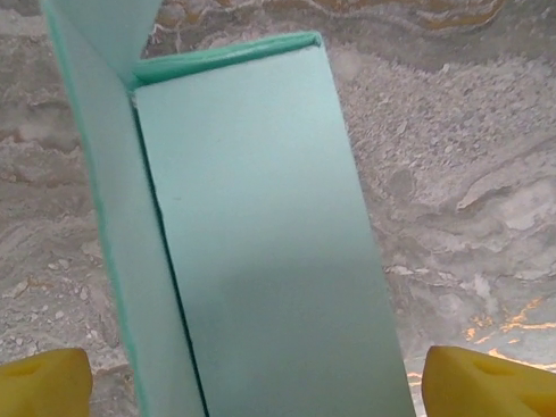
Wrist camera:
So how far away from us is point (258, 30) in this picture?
7.5 inches

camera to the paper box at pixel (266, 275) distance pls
3.4 inches

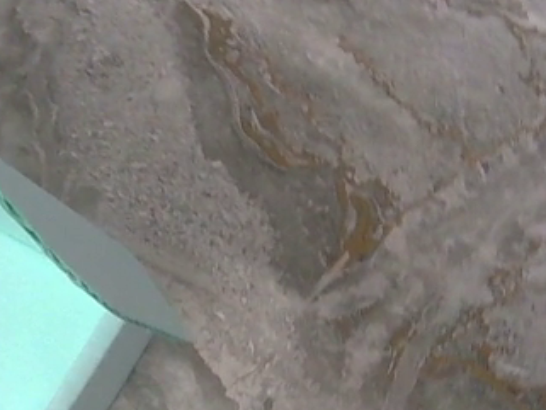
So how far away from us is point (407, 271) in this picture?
8.9 inches

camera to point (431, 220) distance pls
9.2 inches

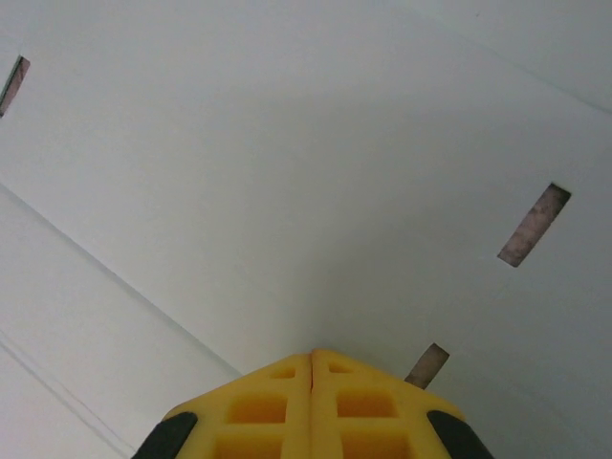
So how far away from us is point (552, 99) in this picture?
3.3 inches

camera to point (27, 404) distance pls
4.6 inches

